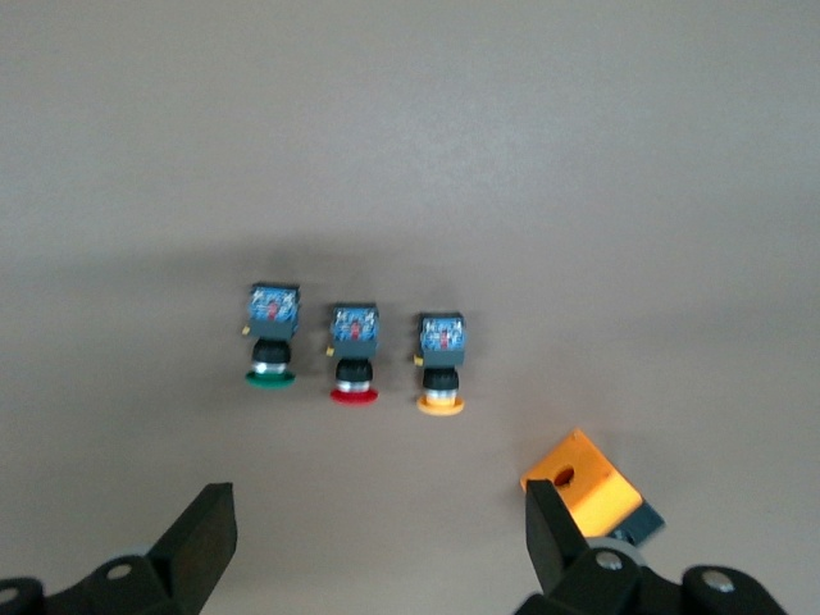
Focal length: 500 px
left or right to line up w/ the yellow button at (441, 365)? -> Right
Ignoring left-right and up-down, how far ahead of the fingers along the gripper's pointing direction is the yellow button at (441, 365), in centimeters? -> Approx. 22.3 cm
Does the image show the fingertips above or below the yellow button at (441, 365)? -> Below
